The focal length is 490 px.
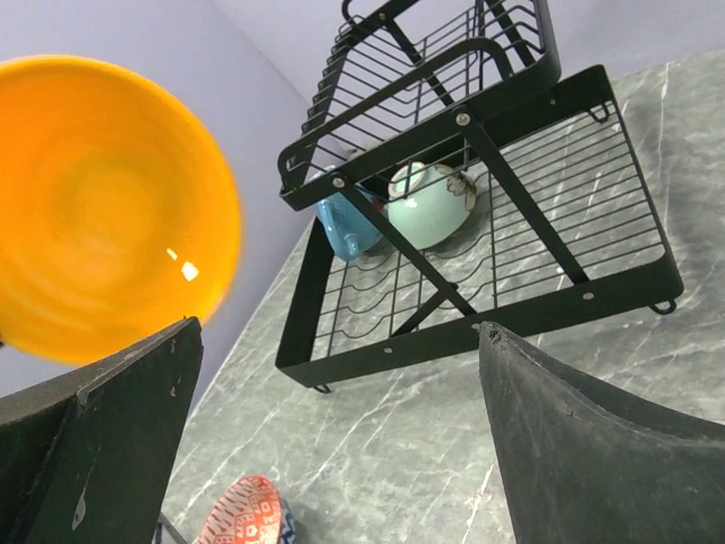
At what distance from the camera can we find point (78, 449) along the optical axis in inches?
3.28

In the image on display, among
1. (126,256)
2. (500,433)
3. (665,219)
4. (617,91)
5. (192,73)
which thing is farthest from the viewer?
(192,73)

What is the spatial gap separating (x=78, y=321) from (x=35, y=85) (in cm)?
9.6

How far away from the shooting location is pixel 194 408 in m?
0.78

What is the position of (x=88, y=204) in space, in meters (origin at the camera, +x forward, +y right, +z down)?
(0.216, -0.122, -0.030)

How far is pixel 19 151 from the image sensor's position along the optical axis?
0.20 m

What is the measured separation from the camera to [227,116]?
0.85m

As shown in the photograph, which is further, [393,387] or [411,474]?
[393,387]

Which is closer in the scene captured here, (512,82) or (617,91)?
(512,82)

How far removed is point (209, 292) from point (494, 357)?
132mm

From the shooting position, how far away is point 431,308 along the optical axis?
43.6cm

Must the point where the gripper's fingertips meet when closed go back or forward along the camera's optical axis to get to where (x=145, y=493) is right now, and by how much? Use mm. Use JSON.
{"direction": "back", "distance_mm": 40}

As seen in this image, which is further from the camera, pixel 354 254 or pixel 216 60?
pixel 216 60

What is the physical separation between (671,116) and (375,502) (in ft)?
1.60

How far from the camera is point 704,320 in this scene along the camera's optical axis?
14.54 inches

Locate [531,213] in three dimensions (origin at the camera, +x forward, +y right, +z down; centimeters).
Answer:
(33.3, 11.4, -3.9)

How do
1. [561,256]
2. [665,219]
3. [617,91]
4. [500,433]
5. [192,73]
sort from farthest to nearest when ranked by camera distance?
[192,73], [617,91], [665,219], [561,256], [500,433]

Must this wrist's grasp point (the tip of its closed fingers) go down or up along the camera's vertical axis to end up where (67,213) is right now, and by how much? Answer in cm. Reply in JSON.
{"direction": "up", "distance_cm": 4.4}

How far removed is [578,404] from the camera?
0.09 m

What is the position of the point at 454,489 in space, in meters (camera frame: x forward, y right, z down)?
(0.414, 0.078, 0.183)

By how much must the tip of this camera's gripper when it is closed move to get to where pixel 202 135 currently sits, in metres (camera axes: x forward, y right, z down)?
(0.044, -0.056, -0.072)

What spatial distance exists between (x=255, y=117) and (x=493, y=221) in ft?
1.69

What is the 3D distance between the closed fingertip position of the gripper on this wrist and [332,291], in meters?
0.53

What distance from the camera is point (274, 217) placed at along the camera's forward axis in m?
0.92

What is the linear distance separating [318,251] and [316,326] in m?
0.12

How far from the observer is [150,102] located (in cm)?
19.0
